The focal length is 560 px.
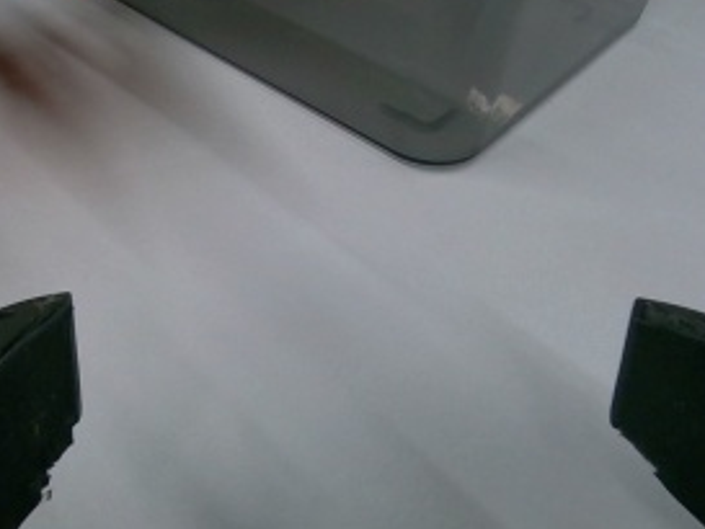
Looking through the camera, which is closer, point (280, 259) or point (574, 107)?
point (280, 259)

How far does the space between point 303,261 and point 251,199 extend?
0.030 metres

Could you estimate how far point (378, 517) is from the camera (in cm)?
11.9

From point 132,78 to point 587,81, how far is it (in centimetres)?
18.0

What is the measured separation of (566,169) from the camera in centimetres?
19.7

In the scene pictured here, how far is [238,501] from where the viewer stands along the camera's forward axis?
0.118 meters

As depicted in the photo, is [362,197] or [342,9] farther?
[342,9]

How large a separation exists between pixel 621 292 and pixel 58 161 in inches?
7.15

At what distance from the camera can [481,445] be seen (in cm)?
13.2

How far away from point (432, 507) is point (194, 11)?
0.752 ft

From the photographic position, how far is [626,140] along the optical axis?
209 mm

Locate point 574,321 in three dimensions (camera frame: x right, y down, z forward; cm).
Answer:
(5.8, 1.5, 15.7)

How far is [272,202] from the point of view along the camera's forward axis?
0.582ft

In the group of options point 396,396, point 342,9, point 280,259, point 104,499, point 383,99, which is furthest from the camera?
point 342,9

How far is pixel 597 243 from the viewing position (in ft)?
0.575

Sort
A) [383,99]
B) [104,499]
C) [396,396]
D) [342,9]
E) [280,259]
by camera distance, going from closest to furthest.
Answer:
[104,499]
[396,396]
[280,259]
[383,99]
[342,9]

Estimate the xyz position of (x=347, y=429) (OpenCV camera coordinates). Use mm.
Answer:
(-2, 39, 131)

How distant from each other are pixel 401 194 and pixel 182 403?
0.095 meters

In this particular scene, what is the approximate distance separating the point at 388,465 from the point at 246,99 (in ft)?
0.479

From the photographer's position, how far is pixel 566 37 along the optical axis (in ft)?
0.821

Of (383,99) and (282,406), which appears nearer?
(282,406)

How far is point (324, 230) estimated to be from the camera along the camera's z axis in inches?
6.74

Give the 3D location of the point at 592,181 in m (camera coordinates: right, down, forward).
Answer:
(0.078, -0.027, 0.194)
